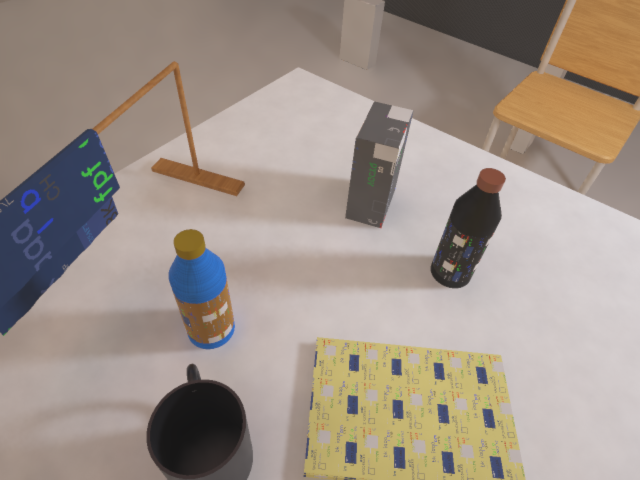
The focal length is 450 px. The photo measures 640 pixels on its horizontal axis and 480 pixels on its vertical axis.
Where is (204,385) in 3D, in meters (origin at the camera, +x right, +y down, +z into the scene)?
(-0.111, 0.140, 0.438)

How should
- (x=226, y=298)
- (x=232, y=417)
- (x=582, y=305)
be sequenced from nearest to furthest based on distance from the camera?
(x=232, y=417)
(x=226, y=298)
(x=582, y=305)

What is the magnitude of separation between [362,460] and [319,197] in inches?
16.31

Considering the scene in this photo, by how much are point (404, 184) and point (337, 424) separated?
1.426ft

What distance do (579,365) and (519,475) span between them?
0.589 ft

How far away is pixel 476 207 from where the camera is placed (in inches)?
21.41

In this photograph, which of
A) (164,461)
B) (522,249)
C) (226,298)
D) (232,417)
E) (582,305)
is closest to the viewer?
(164,461)

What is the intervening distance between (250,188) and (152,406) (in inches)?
14.86

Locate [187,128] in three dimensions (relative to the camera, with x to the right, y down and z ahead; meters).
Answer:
(-0.201, -0.170, 0.690)

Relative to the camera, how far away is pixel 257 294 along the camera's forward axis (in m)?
0.625

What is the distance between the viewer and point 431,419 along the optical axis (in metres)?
0.512

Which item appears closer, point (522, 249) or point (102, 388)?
point (102, 388)

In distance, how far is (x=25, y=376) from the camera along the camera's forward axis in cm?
53.3

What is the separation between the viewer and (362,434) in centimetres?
49.7

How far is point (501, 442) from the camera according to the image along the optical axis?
0.499 m

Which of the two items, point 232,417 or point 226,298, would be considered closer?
point 232,417

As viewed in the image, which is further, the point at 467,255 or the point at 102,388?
the point at 467,255

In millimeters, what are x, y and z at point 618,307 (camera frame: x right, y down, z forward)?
(421, 95, 640)

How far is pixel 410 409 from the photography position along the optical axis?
1.700 ft

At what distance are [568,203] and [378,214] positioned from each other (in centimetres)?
34.6

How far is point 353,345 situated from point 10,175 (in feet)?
6.629

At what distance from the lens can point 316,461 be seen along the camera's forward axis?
47.7cm

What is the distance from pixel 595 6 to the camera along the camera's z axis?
5.324ft
